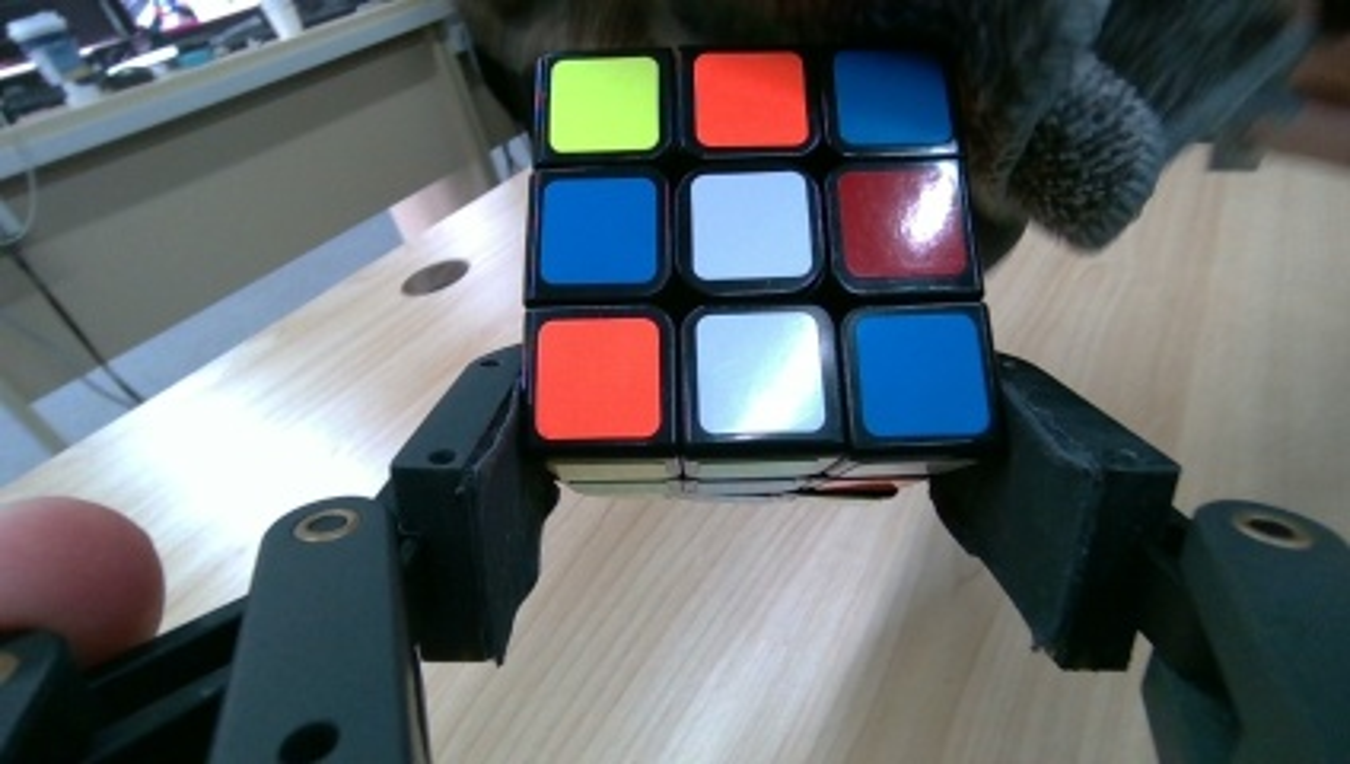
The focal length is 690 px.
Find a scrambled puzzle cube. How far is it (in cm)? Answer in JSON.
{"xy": [762, 253], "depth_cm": 9.0}
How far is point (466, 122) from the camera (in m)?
1.851
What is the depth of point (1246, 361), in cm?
26.1
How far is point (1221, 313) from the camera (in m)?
0.285
